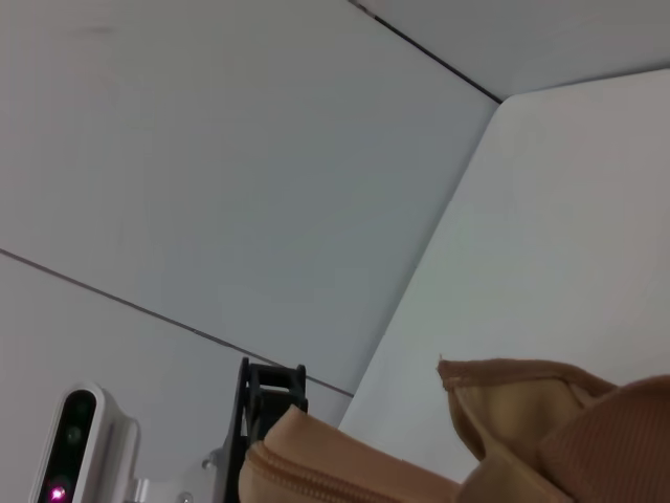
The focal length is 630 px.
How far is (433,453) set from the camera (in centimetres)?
57.7

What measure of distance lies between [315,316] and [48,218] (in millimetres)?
296

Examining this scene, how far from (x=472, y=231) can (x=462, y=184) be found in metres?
0.087

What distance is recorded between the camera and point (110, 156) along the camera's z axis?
62.8 cm

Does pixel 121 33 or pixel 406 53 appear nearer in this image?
pixel 121 33

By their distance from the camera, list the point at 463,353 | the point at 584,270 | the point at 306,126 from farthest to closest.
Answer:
1. the point at 306,126
2. the point at 463,353
3. the point at 584,270

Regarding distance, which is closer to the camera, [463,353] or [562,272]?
[562,272]

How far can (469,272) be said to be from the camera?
0.653m

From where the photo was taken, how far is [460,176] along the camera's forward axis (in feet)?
2.486

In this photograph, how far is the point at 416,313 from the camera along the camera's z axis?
2.337 ft

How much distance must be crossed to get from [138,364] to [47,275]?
5.07 inches

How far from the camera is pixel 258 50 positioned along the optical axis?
658mm

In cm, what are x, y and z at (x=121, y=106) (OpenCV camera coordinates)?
(-21.5, -14.3, 62.5)

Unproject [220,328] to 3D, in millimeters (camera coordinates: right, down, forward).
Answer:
(-133, 82, 693)

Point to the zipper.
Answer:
(315, 478)

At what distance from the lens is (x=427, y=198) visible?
750 millimetres

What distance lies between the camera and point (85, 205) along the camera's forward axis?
629 millimetres

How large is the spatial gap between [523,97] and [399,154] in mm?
150
